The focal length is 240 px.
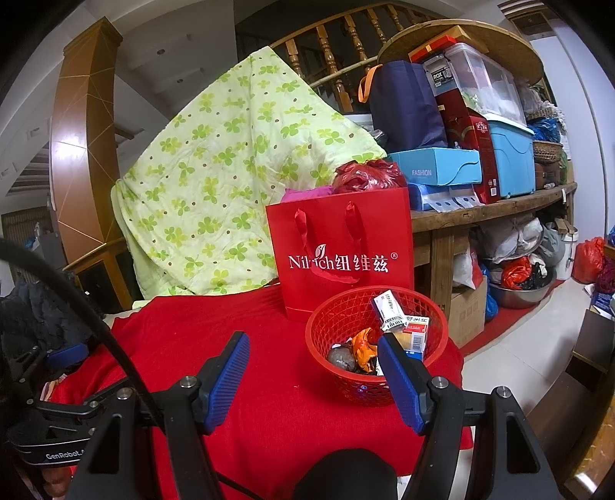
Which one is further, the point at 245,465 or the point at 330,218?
the point at 330,218

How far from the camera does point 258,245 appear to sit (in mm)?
1186

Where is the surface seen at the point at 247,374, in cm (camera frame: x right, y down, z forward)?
(-14.8, 24.0, 49.9)

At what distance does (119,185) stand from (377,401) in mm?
1607

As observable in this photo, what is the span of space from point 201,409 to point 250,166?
126.2 cm

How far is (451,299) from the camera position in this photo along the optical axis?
0.701 m

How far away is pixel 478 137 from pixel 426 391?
2.746 feet

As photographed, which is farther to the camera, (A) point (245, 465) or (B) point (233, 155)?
(B) point (233, 155)

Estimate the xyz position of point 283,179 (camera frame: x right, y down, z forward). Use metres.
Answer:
(-0.118, -0.383, 0.938)

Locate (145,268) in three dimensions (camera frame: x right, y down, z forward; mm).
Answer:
(-962, -16, 1129)

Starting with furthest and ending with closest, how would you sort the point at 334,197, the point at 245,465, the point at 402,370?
the point at 334,197, the point at 245,465, the point at 402,370

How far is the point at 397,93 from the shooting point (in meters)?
0.569

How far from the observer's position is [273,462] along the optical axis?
11.54 inches

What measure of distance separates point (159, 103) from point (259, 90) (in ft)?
9.802

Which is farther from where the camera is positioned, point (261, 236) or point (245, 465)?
point (261, 236)

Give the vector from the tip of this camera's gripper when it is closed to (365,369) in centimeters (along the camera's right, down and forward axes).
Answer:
(8.0, 11.2, 20.0)

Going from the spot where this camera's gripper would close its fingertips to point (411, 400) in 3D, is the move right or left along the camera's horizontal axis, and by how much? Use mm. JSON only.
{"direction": "right", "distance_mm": 39}

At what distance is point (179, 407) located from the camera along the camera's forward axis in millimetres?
67

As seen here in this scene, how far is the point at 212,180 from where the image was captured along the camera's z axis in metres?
1.127

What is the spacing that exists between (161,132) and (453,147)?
149.2 centimetres

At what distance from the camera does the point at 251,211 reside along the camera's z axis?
1.195 meters

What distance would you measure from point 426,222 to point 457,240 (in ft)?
0.628

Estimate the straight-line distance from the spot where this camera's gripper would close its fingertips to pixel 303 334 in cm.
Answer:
49.9

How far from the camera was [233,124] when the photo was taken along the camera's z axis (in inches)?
42.35

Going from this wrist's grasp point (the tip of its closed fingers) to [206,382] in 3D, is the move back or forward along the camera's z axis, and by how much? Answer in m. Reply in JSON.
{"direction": "back", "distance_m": 0.045}

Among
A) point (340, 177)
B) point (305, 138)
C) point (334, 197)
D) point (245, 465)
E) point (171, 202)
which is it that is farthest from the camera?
point (171, 202)

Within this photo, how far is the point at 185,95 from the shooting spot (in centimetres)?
259.0
